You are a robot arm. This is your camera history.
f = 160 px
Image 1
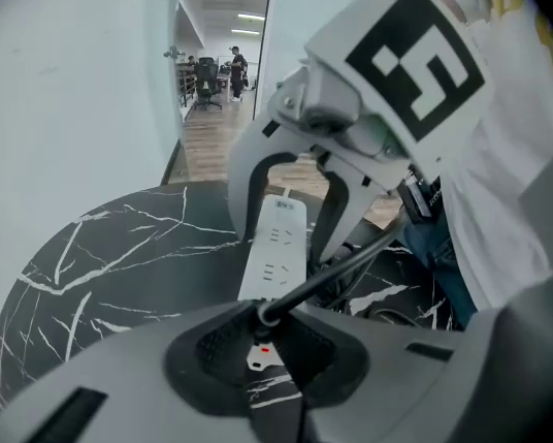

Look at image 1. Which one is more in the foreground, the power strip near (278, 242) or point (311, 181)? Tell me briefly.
The power strip near (278, 242), I think.
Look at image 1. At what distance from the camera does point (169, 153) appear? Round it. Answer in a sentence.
The depth is 52 inches.
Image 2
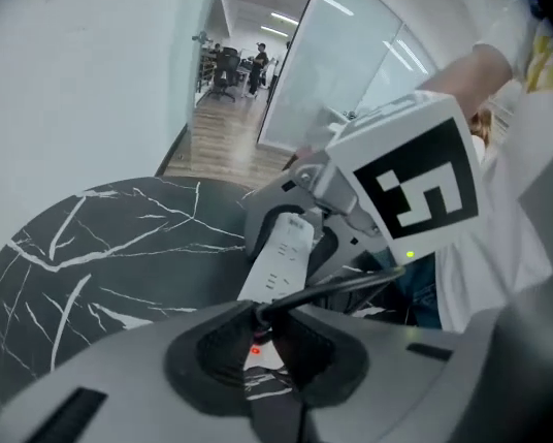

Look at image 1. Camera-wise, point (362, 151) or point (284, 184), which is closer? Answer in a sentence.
The closer one is point (362, 151).
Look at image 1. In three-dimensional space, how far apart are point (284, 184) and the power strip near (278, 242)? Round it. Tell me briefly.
Close to 57 inches.
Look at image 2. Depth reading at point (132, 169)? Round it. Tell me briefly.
Close to 25 inches.
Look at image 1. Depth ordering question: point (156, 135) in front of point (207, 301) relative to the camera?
no
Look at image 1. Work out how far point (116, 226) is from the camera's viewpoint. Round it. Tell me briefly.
Close to 6 inches.
